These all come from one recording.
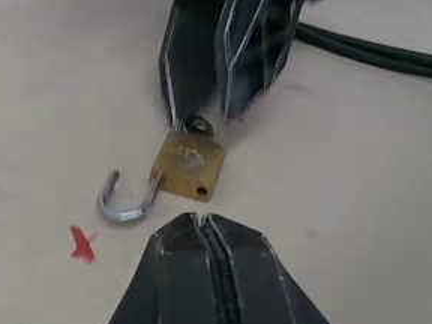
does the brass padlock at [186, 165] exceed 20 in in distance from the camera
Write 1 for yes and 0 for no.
0
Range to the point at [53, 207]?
7.9 in.
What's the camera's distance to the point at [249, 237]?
3.2 in.
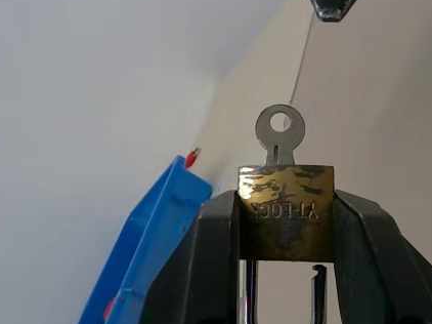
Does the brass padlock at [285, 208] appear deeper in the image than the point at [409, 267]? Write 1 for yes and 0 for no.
1
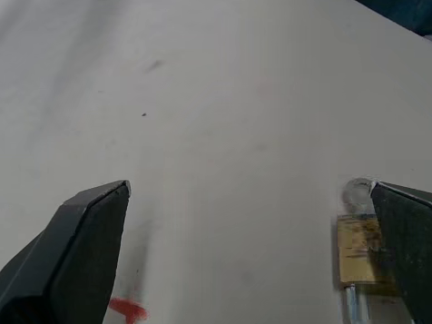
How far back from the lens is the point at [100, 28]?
8.6 in.
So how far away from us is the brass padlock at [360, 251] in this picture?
4.1 in.
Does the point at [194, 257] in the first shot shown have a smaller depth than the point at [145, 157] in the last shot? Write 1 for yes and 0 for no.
1
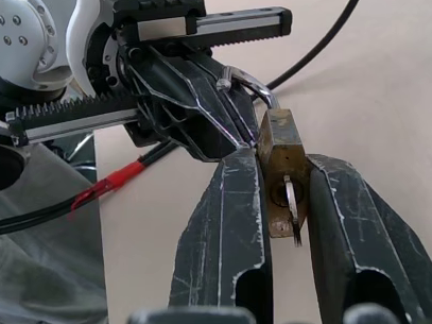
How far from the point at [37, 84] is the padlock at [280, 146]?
9.0 in.
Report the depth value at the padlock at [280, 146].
3.5 in.
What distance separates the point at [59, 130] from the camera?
6.7 in.
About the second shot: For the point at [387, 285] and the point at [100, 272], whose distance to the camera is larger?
The point at [100, 272].
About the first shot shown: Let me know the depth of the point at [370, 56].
11.1 in.
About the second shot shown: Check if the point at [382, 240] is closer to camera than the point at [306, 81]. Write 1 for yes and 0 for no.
1
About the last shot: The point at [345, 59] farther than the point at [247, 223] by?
9.1 in.
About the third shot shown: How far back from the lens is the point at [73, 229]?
2.7 in.
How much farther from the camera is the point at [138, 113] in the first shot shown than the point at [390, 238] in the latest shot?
6.9 in.
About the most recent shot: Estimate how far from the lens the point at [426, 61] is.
10.0 in.
